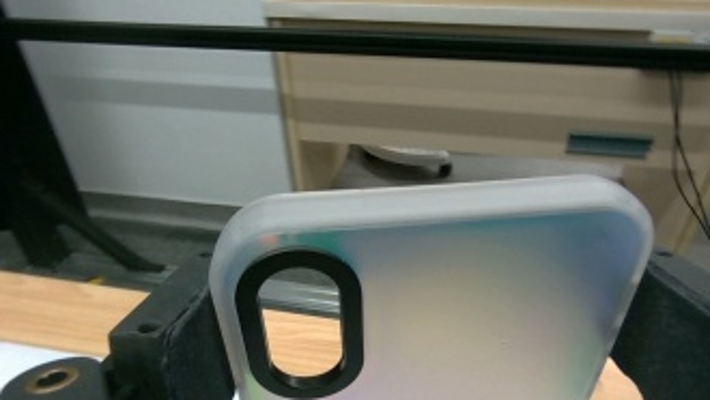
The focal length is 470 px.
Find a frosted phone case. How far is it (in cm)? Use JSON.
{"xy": [495, 265], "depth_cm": 7.3}
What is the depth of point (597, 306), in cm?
8.0
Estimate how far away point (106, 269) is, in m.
1.472
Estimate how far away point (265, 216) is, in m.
0.066
